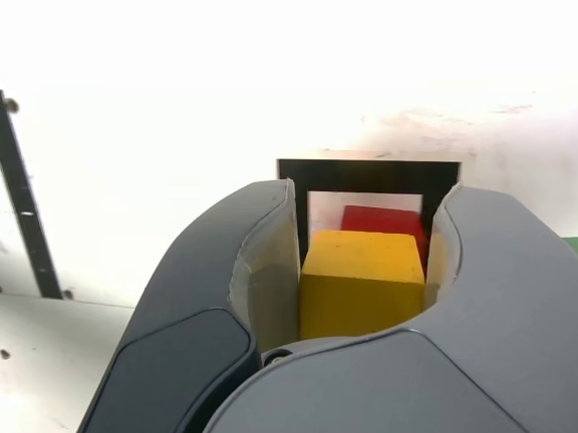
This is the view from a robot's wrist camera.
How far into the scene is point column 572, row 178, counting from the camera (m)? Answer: about 0.192 metres
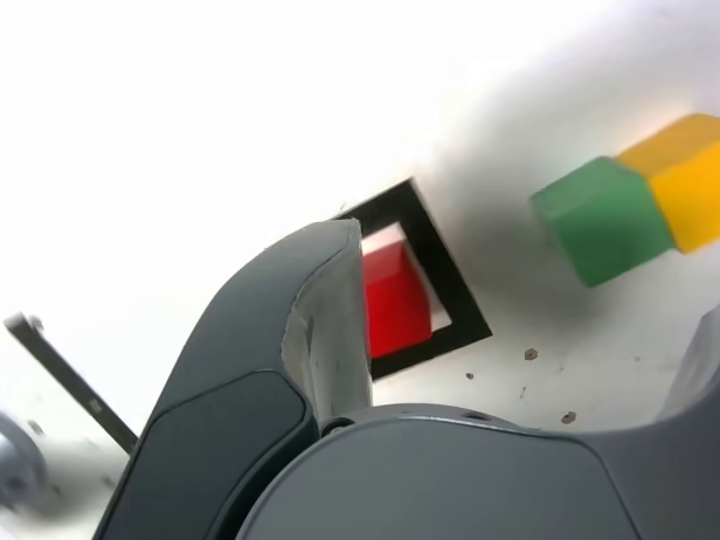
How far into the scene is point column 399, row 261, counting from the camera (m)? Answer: about 0.230 metres
